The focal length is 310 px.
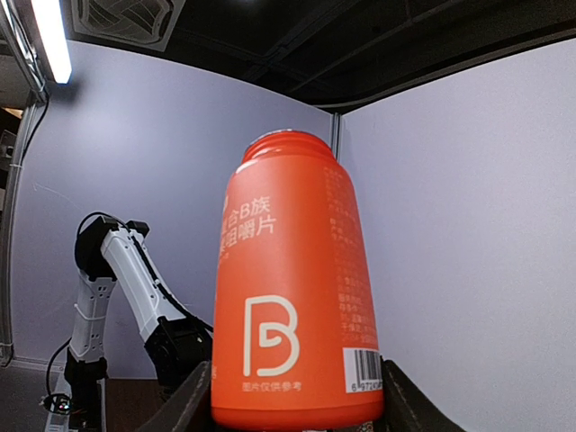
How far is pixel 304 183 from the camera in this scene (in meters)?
0.10

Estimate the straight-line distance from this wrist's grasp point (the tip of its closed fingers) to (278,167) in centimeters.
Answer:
7.0

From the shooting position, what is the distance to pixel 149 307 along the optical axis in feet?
1.15

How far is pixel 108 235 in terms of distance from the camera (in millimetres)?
403

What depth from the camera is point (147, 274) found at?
385 mm

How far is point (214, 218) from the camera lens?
876mm

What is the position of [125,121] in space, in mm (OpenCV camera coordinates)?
(-461, -253, 733)

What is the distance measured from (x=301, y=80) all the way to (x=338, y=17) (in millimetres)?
973

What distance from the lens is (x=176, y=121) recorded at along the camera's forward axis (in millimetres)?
813

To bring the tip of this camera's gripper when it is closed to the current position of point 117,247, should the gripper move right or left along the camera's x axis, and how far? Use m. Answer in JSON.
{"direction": "left", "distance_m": 0.257}

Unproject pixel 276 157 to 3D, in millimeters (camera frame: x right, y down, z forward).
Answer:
(-5, -19, 101)

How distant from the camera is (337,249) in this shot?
0.282ft

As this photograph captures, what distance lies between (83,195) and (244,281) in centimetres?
79.9

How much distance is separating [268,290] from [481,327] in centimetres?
71.5

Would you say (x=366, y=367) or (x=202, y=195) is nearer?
(x=366, y=367)

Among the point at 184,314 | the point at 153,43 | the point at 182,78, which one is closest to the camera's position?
the point at 184,314

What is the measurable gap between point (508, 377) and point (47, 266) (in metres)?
1.14

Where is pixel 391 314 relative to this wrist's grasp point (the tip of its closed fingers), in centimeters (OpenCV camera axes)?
(28.3, 23.6, 72.6)

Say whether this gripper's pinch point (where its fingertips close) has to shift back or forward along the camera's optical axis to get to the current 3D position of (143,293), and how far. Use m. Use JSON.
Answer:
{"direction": "forward", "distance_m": 0.268}

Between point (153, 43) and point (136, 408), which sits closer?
point (136, 408)

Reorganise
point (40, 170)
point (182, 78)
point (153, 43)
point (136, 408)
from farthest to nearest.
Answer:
1. point (153, 43)
2. point (182, 78)
3. point (40, 170)
4. point (136, 408)

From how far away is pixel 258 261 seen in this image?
0.08m

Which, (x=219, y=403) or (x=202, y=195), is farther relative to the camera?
(x=202, y=195)

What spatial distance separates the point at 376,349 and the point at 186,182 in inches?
32.58

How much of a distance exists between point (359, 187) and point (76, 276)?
90.8cm

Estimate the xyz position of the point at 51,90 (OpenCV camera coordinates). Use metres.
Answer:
(-0.658, -0.337, 0.607)

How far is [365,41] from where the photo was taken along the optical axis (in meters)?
2.57
